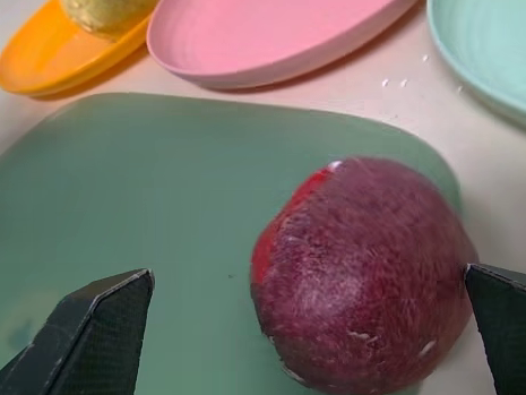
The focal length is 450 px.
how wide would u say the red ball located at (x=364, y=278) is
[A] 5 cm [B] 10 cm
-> [A]
